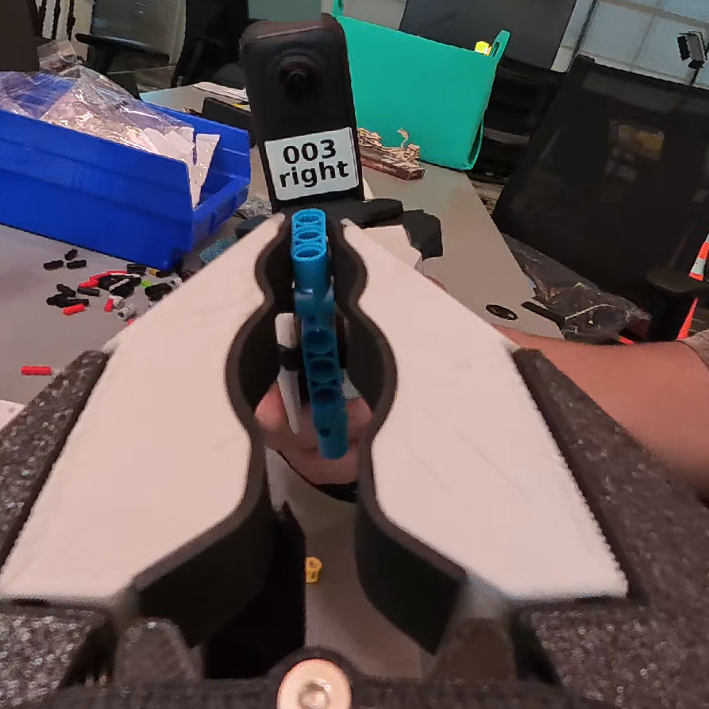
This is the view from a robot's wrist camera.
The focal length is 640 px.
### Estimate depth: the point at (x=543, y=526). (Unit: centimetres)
approximately 7.3 cm

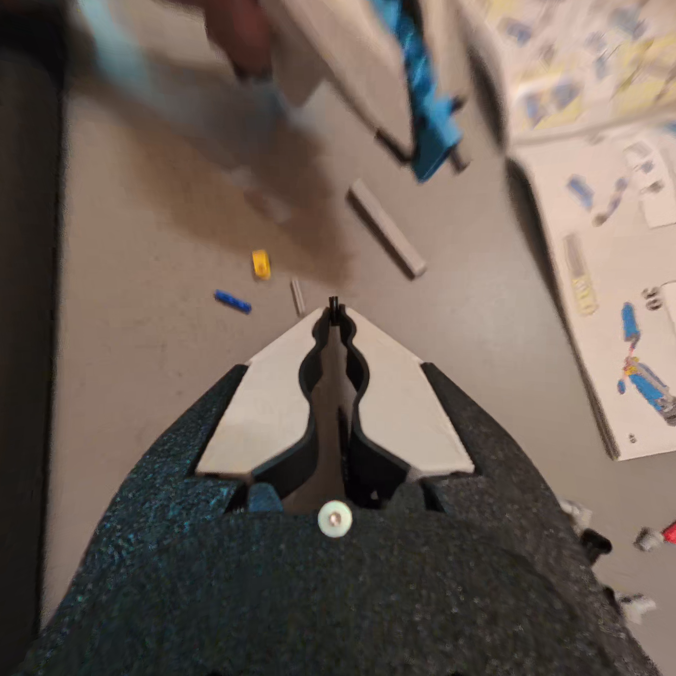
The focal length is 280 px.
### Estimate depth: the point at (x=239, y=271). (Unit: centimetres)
approximately 18.1 cm

